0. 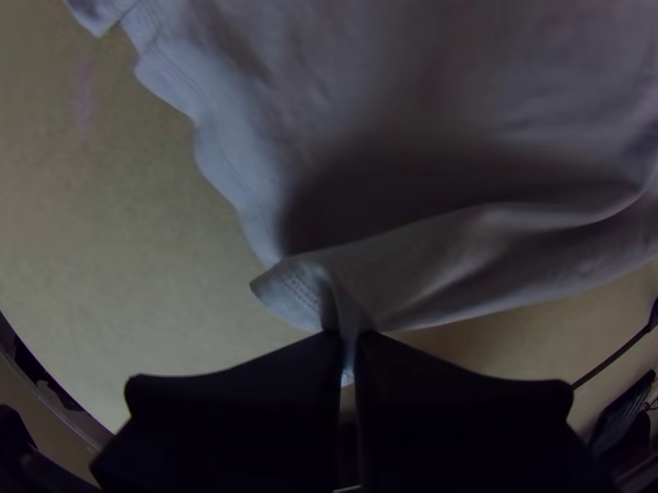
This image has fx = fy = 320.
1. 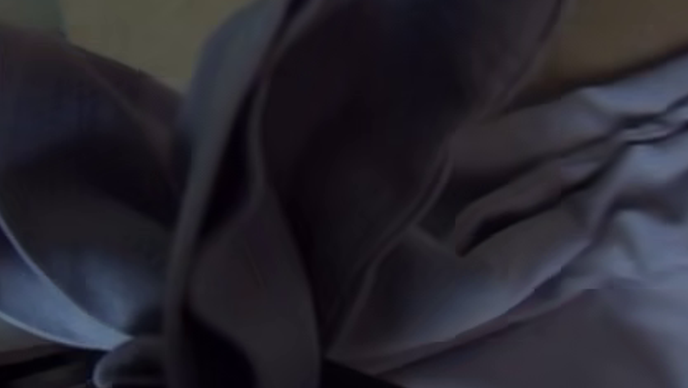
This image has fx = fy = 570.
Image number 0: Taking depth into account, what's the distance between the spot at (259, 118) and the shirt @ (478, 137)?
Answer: Around 0.102 meters.
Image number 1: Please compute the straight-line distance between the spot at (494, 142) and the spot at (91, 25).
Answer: Around 0.244 meters.
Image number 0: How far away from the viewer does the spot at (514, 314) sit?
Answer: Around 0.177 meters.
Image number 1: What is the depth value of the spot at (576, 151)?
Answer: Around 0.224 meters.
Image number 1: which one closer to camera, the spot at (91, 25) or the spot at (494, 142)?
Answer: The spot at (494, 142).
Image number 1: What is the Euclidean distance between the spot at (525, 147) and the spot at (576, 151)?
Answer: Around 0.024 meters.
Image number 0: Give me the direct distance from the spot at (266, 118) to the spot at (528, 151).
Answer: Around 0.130 meters.
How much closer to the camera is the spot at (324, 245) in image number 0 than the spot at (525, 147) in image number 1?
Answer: 0.070 meters.
